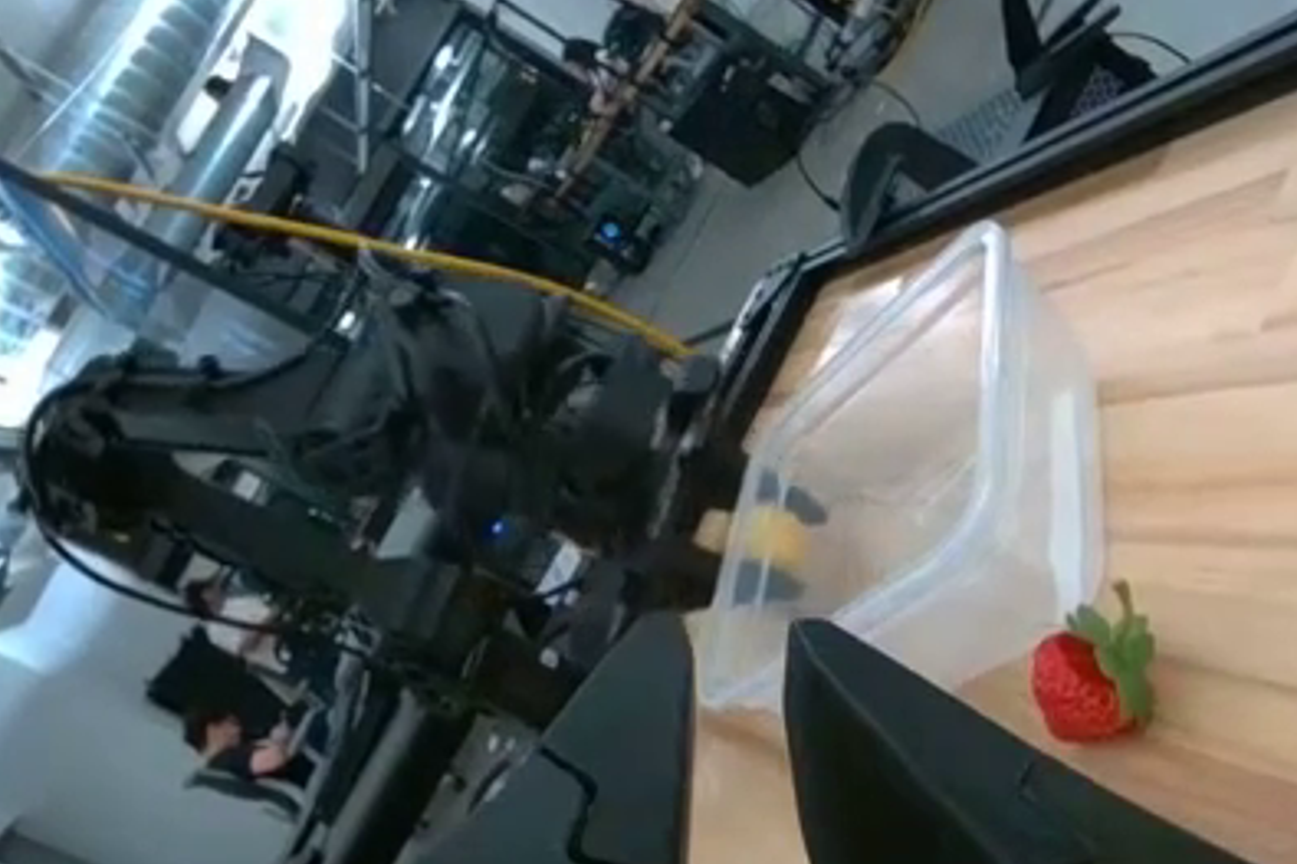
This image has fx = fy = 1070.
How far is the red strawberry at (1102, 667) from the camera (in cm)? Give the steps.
Physical span ≈ 3.7 cm
Edge pixels: (1035, 701), (1153, 642)
Apparent span = √((1153 - 1035)² + (701 - 642)²) = 132 px
Distance = focal length · physical span / apparent span = 1070 · 3.7 / 132 = 30.0 cm
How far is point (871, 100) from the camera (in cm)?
407.5
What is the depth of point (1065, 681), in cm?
30.9
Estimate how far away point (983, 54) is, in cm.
320.3
